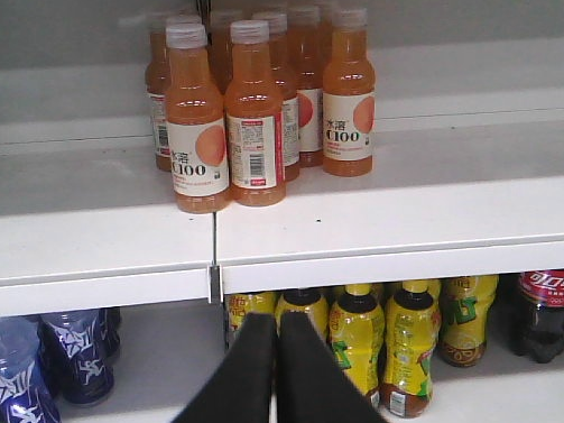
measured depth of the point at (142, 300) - 523 millimeters.
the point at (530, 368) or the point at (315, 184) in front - The point at (315, 184).
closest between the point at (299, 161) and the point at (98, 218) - The point at (98, 218).
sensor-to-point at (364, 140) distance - 688 millimeters.
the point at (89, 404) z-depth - 763 millimeters.
